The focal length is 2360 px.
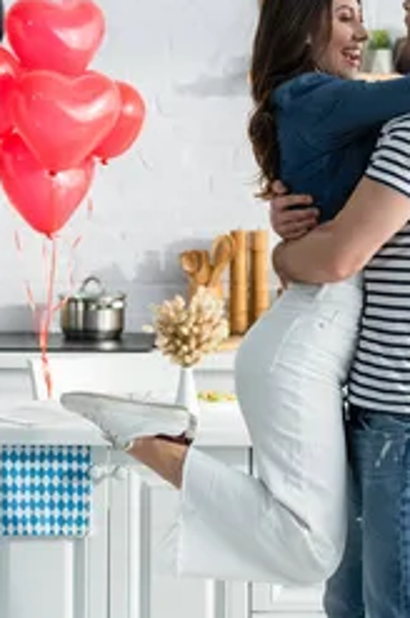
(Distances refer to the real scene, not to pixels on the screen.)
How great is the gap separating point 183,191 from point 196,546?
257cm

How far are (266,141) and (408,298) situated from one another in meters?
0.38

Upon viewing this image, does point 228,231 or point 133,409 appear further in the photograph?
point 228,231

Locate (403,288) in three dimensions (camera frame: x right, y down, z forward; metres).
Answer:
(0.32, -0.03, 3.86)

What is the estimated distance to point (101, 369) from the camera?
4.92 meters

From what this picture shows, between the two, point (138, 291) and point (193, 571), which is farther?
point (138, 291)

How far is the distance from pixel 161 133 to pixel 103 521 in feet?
6.92

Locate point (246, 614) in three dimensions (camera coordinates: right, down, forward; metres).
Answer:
(0.08, 0.59, 4.55)

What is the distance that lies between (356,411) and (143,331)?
2528mm

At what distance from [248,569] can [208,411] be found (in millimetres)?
808

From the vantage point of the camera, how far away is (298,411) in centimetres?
389

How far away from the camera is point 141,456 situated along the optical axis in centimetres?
411

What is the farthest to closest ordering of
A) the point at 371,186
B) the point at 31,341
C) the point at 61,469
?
the point at 31,341 → the point at 61,469 → the point at 371,186

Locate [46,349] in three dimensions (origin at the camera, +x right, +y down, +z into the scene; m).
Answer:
(-0.38, 0.10, 5.75)

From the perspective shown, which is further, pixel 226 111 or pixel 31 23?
pixel 226 111

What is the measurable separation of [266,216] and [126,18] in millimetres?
656

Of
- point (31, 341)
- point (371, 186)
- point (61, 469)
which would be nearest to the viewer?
point (371, 186)

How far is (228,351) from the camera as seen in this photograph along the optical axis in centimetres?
601

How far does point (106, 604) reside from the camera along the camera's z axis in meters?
4.53

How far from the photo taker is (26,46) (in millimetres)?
4997

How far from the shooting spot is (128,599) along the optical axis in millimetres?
4533

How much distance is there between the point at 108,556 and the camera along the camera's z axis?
14.9 feet

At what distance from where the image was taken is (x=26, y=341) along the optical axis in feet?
20.4
